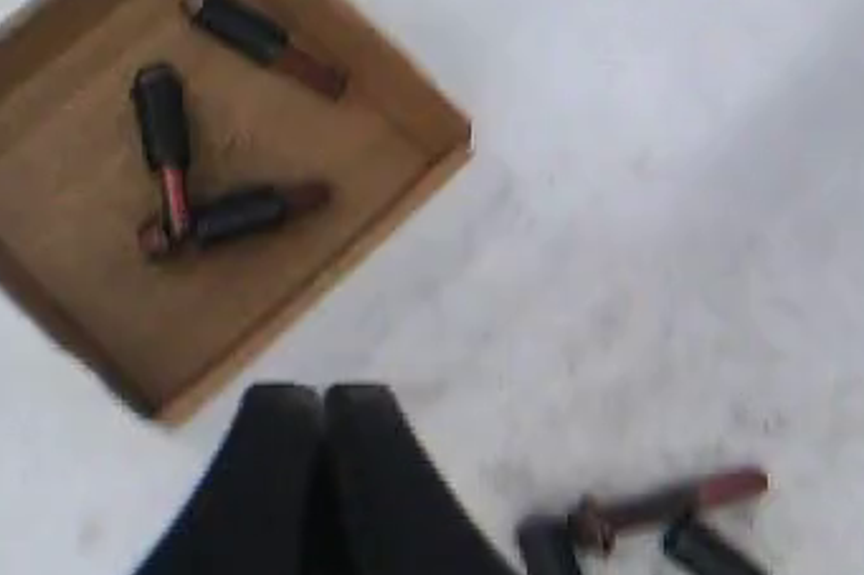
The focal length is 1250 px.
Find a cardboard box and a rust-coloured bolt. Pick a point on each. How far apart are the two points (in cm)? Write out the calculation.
Cardboard box: pixel (21, 143), depth ≈ 47.5 cm
Rust-coloured bolt: pixel (594, 523), depth ≈ 43.7 cm
Offset across the image ≈ 24.6 cm
Depth offset = 47.5 − 43.7 = 3.8 cm
Distance = √(offset across the image² + depth offset²) = √(24.6² + 3.8²) = 24.9 cm
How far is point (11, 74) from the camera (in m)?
0.464
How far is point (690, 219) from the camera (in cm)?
48.9
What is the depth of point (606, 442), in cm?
45.6
